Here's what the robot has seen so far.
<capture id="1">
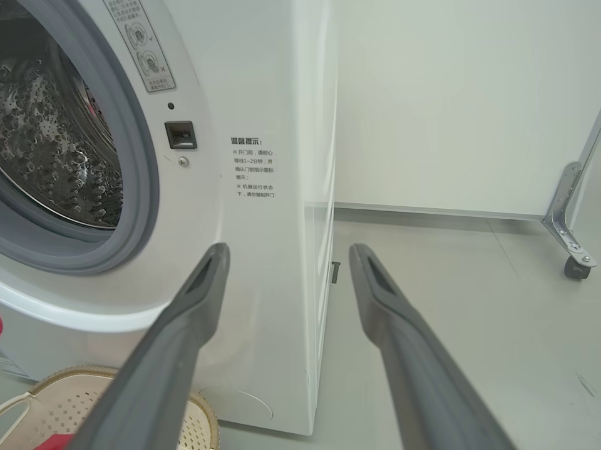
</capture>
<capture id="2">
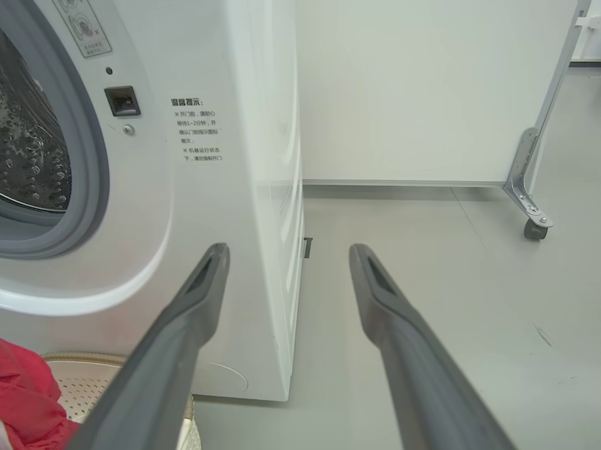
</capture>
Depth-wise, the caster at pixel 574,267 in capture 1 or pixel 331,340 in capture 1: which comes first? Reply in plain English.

Of the caster at pixel 574,267 in capture 1 and pixel 331,340 in capture 1, the shallower in depth is pixel 331,340 in capture 1.

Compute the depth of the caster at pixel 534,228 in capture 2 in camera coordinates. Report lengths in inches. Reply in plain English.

The caster at pixel 534,228 in capture 2 appears at a camera distance of 30.3 in.

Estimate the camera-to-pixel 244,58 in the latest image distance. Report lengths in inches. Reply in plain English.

The range from the camera to pixel 244,58 in the latest image is 7.7 in.

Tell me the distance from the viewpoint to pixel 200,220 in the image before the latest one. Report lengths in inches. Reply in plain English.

The camera sees pixel 200,220 in the image before the latest one at a depth of 10.3 in.

